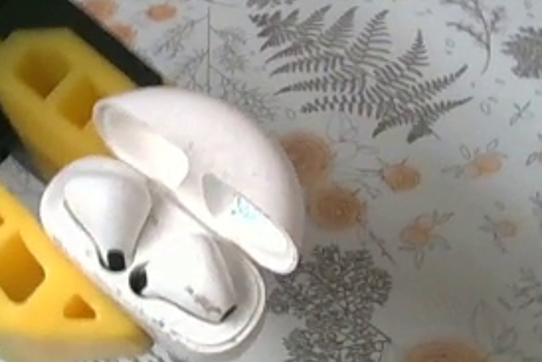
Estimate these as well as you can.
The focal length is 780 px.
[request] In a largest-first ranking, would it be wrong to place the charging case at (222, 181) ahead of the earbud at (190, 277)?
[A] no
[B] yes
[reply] A
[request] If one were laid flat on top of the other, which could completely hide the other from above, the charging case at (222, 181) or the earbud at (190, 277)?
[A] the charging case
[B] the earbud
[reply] A
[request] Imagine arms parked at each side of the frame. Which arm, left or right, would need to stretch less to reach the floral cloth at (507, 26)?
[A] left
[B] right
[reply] B
